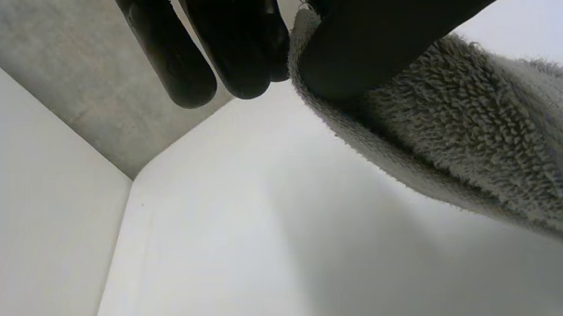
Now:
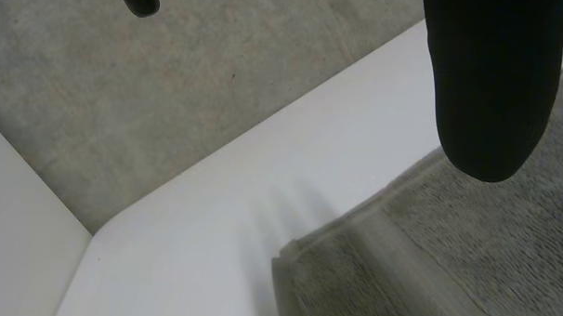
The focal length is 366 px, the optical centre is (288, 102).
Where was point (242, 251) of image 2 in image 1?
[286, 204]
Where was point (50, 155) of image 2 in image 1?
[79, 108]
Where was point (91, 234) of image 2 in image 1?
[131, 179]
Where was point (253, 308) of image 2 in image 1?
[305, 264]
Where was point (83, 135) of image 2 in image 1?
[107, 85]
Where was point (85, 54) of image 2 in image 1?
[96, 1]
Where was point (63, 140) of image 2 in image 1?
[89, 92]
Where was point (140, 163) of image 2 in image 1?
[168, 109]
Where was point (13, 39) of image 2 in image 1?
out of view
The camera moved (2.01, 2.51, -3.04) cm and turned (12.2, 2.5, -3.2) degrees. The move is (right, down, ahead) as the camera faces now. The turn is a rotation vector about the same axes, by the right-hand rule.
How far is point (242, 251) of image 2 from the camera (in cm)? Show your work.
In image 1: (286, 204)
Lens distortion: small
With the camera's turn undone = (286, 204) rotated by (-12.2, -2.5, 3.2) degrees = (261, 294)
Parallax in y = 294 - 251 = 43 px
Pixels from centre = 294 - 102 = 192 px
Depth = (focal length × move down - pixels from centre × move ahead) / parallax = (366 × 2.51 - 192 × (-3.04)) / 43 = (918.66 - (-583.68)) / 43 = 1502.34 / 43 = 34.9 cm
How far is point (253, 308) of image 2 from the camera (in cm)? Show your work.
In image 1: (305, 264)
Lens distortion: small
With the camera's turn undone = (305, 264) rotated by (-12.2, -2.5, 3.2) degrees = (278, 369)
Parallax in y = 369 - 308 = 61 px
Pixels from centre = 369 - 102 = 267 px
Depth = (focal length × move down - pixels from centre × move ahead) / parallax = (366 × 2.51 - 267 × (-3.04)) / 61 = (918.66 - (-811.68)) / 61 = 1730.34 / 61 = 28.4 cm
